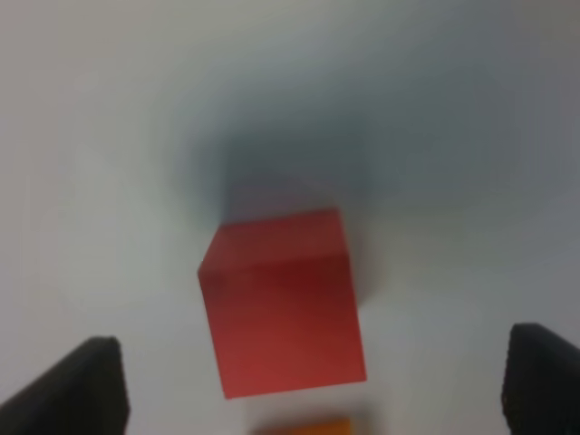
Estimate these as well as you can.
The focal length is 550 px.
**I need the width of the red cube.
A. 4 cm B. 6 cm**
A

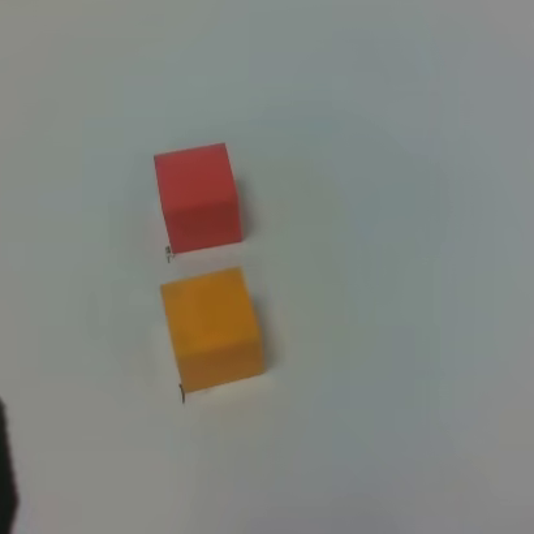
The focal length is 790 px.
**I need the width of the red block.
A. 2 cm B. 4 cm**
B

